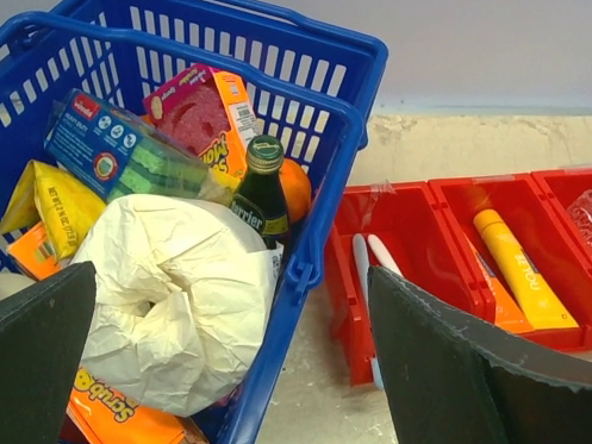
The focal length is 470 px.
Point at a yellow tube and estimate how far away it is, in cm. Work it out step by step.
Location: (516, 269)
Endpoints: (475, 215), (556, 327)
Span in pixels = sqrt((556 - 475)**2 + (327 - 215)**2) = 138 px
Physical span ~ 14.5 cm
Distance from the camera = focal length * physical span / span in pixels = 470 * 14.5 / 138 = 49.4 cm
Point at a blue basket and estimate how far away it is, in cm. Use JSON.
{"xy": [331, 174], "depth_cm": 29.8}
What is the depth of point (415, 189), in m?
0.473
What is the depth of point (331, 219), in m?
0.287
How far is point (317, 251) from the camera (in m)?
0.265
